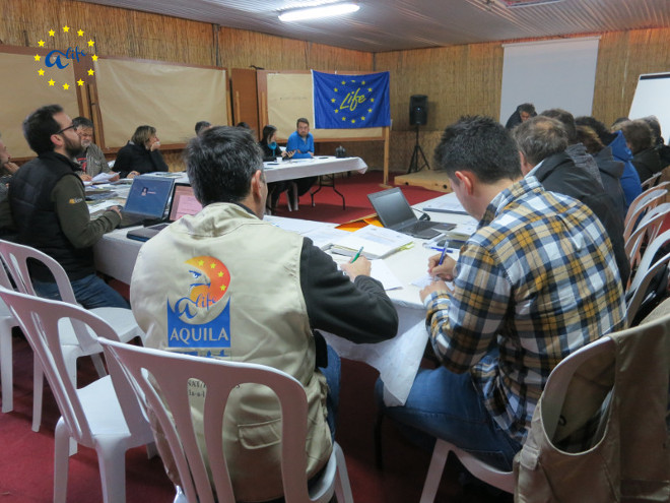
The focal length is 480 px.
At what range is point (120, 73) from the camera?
581cm

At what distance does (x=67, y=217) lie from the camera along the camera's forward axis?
2008 mm

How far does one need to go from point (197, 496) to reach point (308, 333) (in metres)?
0.40

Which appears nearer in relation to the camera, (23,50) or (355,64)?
(23,50)

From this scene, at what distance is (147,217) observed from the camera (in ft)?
7.93

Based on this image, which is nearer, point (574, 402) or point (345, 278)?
point (574, 402)

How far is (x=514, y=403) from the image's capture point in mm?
1070

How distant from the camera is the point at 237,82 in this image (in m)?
7.21

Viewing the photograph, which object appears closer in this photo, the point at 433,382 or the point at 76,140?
the point at 433,382

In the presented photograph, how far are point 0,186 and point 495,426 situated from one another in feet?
7.58

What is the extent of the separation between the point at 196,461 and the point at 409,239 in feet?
4.19

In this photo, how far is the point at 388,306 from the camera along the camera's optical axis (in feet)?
3.80

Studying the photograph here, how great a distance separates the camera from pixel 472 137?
4.01ft

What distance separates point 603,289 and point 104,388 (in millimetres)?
1365

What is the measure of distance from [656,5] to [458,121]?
6.11 meters

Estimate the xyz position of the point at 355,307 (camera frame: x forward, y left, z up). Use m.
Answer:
(1.04, -0.05, -0.12)

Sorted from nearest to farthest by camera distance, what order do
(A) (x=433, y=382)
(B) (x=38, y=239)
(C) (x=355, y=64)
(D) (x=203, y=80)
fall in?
(A) (x=433, y=382) → (B) (x=38, y=239) → (D) (x=203, y=80) → (C) (x=355, y=64)

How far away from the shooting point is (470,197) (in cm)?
126

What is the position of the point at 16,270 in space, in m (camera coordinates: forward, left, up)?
(1.65, 1.10, -0.07)

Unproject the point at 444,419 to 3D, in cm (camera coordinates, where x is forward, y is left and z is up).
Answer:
(119, -27, -42)

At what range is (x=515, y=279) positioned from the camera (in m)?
0.97

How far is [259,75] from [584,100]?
534 cm

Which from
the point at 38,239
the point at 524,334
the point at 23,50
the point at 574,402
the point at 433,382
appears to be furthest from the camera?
the point at 23,50
